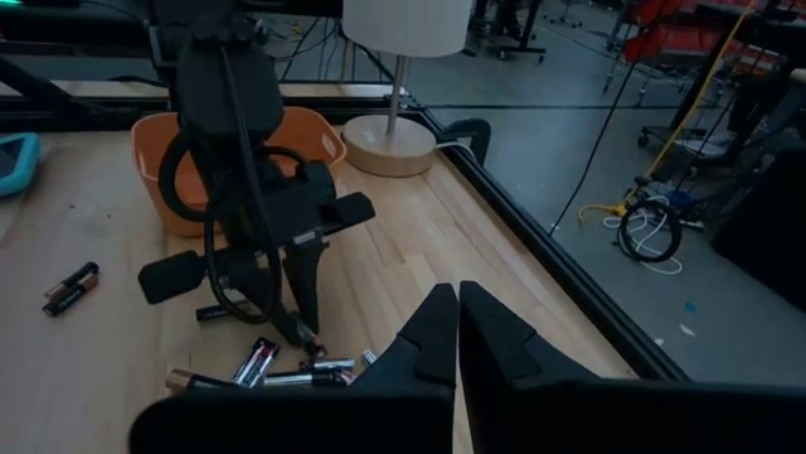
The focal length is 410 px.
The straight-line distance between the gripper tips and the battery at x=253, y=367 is 10 inches.
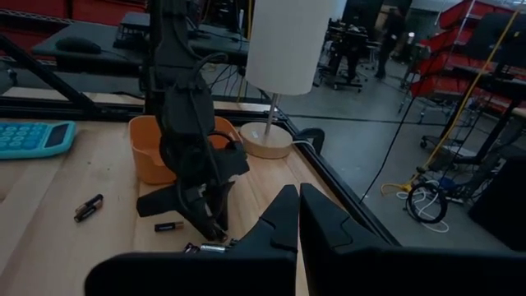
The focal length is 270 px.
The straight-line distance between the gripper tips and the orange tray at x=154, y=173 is 16 inches.
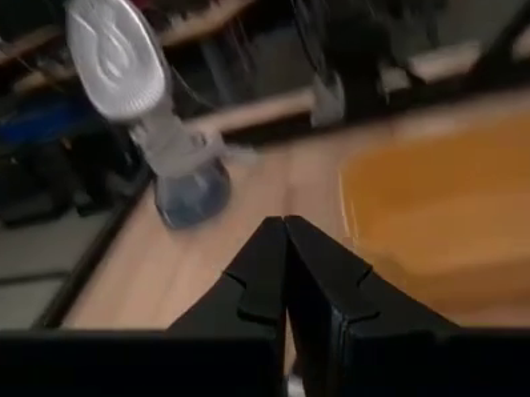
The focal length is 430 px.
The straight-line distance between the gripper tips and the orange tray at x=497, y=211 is 14 inches.
